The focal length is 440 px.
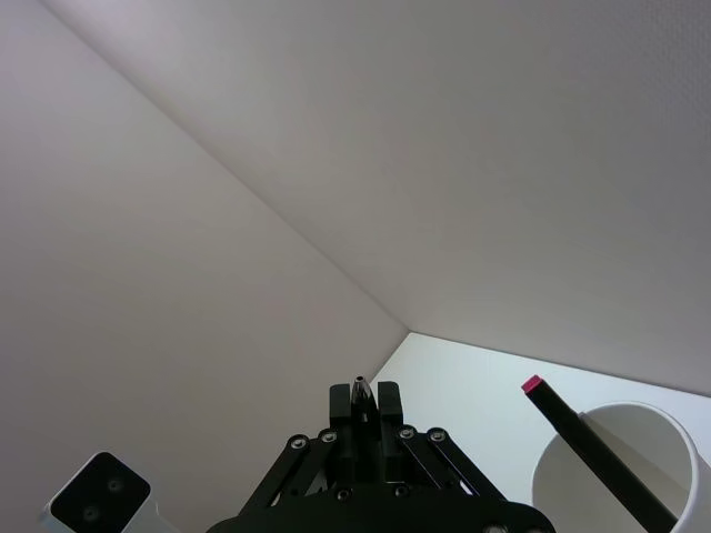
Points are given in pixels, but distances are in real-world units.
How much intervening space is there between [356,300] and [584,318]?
57.4 cm

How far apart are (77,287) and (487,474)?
71.4 cm

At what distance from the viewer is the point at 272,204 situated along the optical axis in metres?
0.840

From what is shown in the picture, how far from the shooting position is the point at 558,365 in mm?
474

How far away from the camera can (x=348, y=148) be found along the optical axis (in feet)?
1.344

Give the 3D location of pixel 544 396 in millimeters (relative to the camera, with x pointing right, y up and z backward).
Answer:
(111, -75, -251)

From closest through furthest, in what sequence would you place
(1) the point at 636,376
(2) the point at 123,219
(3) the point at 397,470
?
1. (3) the point at 397,470
2. (1) the point at 636,376
3. (2) the point at 123,219

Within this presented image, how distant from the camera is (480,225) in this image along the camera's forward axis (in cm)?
35.5

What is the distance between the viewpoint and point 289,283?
86.5 cm

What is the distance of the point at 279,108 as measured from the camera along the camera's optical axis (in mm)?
448

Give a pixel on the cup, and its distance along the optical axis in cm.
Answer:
(667, 426), 21.5 cm

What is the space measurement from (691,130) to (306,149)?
0.378 m

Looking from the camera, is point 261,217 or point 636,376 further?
point 261,217

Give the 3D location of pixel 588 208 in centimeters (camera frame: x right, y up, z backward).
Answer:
(13.3, 3.3, -24.6)

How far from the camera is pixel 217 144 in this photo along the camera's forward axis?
2.506 ft

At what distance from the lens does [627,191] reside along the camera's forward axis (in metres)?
0.215

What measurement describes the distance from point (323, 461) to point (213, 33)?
41.4 centimetres

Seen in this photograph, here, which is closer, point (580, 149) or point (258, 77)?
point (580, 149)
